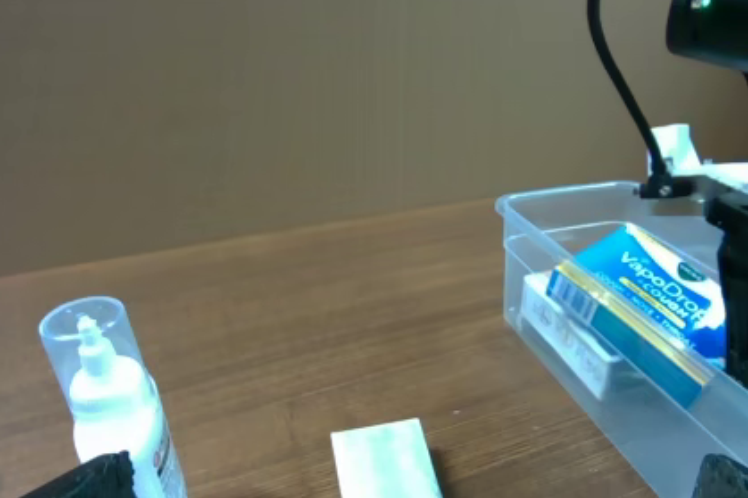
To grasp the bottle at (84, 329), the jaws have to slide left.
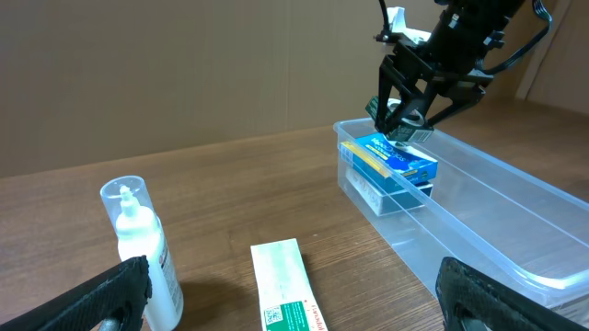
To grasp the bottle at (123, 192), the jaws have to slide left.
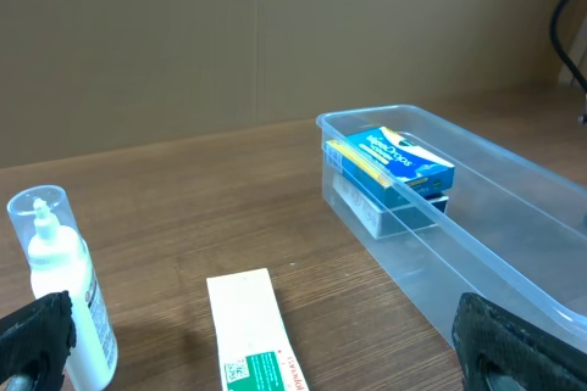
To grasp the bottle at (38, 207), the jaws have to slide left.
